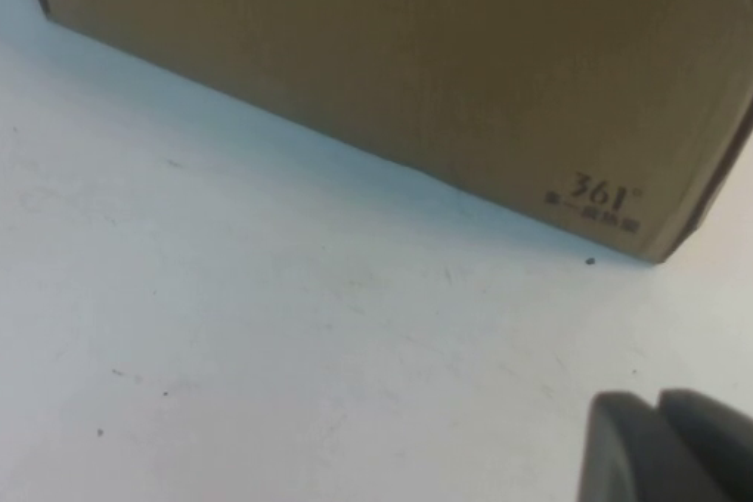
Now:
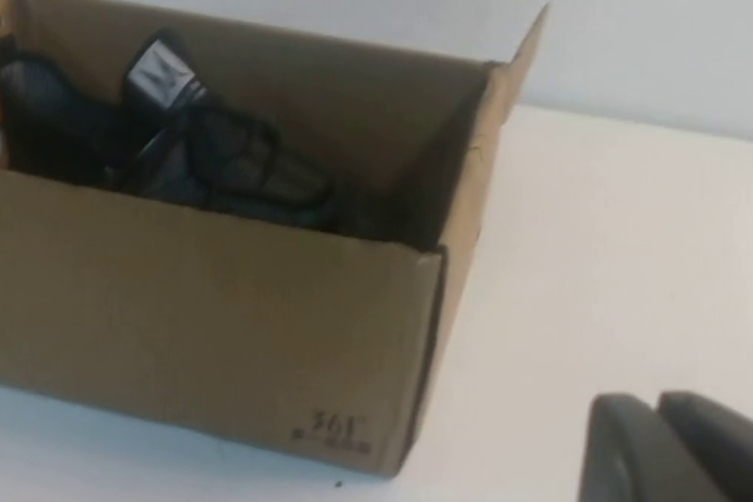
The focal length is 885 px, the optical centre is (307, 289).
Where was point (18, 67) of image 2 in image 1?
out of view
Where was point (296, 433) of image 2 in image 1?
[550, 196]
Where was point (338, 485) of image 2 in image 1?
[590, 262]
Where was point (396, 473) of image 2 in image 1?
[663, 259]
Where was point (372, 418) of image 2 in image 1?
[650, 193]
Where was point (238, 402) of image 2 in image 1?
[490, 153]
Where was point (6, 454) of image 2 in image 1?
[238, 172]
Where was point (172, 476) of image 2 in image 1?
[405, 222]
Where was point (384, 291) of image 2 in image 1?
[711, 38]
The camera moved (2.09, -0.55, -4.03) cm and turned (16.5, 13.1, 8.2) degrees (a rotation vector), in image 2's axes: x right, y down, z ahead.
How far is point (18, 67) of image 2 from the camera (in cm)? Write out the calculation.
Match in image 1: out of view, so can't triangulate
Depth ≈ 50.3 cm
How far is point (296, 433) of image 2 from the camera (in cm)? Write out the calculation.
Match in image 1: (550, 196)
Lens distortion: small
Corrected for the turn = (550, 196) rotated by (-16.5, -13.1, -8.2) degrees = (345, 433)
Disparity in x = 345 − 296 = 49 px
Pixels from centre = 345 − 307 = 38 px
Depth = (focal length × move right − pixels from centre × move ahead) ÷ disparity = (885 × 2.09 − 38 × (-4.03)) ÷ 49 = (1849.65 − (-153.14)) ÷ 49 = 2002.79 ÷ 49 = 40.9 cm
